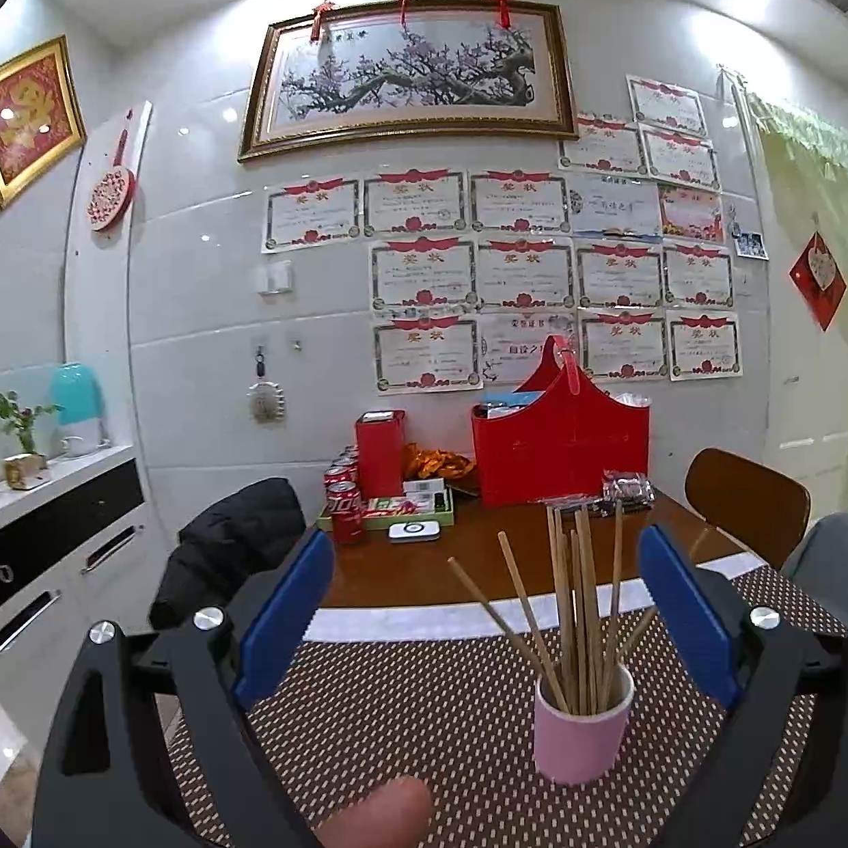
Query: If an object at the centre and the pink cup were listed from left to right, would the pink cup be listed before or after the centre object?
Result: after
Query: Is it false that the pink cup sits left of the photo's centre?
Result: yes
